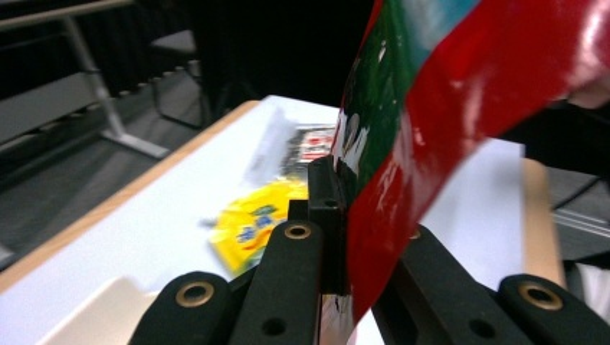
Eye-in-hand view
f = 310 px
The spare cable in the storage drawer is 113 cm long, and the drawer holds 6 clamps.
Prompt: Work out which of the point at (577, 203) and the point at (334, 196) is closer to the camera.
Response: the point at (334, 196)

Prompt: I need to know which is nearer the camera, the point at (3, 112) or the red pouch seen at (461, 122).
Response: the red pouch seen at (461, 122)

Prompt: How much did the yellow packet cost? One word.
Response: Unknown

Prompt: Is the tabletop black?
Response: No, it's white.

Prompt: Need depth of the point at (97, 166) from the camera.
Response: around 156.7 cm

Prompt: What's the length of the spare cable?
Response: 113 cm

Prompt: What is the depth value of the point at (69, 210)?
Response: around 132.6 cm

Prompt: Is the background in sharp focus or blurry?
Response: Blurry

